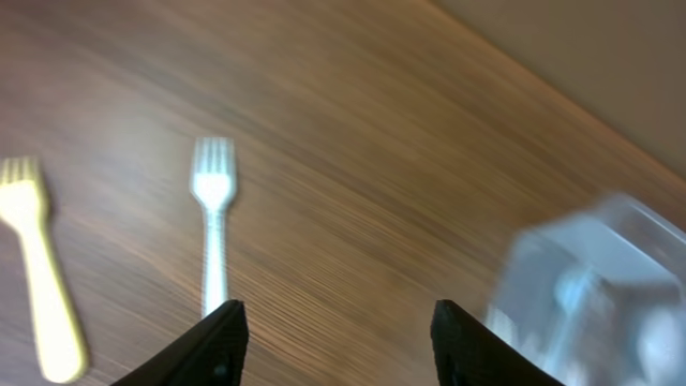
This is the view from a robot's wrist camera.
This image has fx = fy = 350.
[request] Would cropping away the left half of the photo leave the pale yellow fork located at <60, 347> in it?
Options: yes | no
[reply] no
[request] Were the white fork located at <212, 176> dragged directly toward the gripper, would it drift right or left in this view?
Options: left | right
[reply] right
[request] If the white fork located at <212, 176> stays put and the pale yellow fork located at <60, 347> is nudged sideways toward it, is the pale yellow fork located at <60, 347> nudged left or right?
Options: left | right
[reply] right
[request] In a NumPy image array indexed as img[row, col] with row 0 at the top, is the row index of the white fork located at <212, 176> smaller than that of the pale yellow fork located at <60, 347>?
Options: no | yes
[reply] yes
